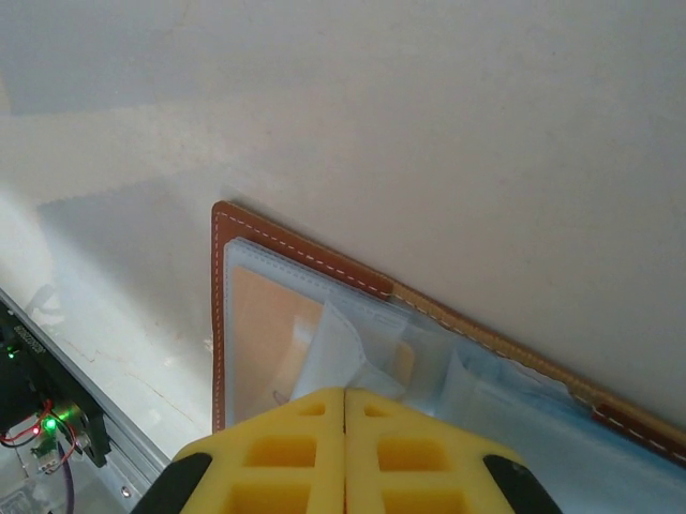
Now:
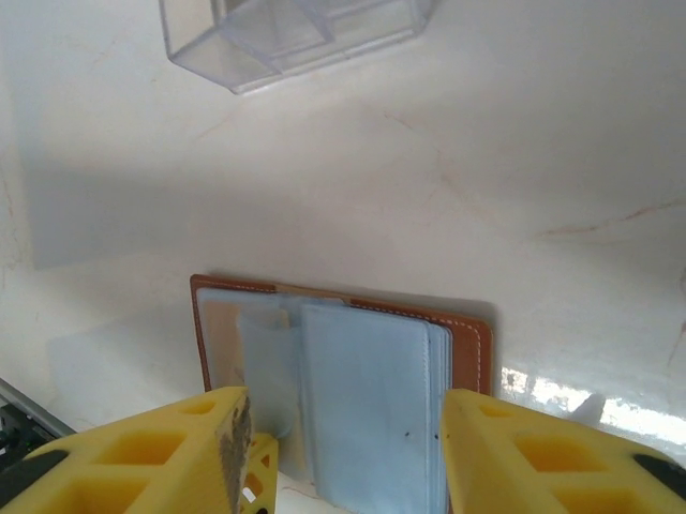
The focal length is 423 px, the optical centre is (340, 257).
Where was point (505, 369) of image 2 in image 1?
out of view
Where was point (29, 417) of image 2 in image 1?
[10, 312]
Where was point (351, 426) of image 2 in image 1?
out of view
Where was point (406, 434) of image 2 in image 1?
out of view
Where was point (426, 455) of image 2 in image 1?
out of view
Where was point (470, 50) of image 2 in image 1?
out of view
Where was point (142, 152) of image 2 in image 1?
out of view
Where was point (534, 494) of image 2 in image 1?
on the gripper
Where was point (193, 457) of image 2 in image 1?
on the gripper
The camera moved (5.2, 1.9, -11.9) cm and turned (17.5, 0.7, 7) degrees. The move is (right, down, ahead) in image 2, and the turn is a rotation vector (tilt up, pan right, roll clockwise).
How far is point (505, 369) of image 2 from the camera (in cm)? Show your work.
Match in image 1: out of view, so can't triangulate
Depth ≈ 14.7 cm
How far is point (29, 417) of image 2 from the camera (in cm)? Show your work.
Match in image 1: (10, 312)
Lens distortion: small
With the camera's turn undone = (10, 312) rotated by (-17.5, -0.7, -7) degrees = (-17, 502)
Shift in y = 502 − 417 = 85 px
Pixels from centre = 502 − 257 = 245 px
Depth = (focal length × move down − pixels from centre × move ahead) / shift = (423 × 1.9 − 245 × (-11.9)) / 85 = (803.7 − (-2915.5)) / 85 = 3719.2 / 85 = 43.8 cm
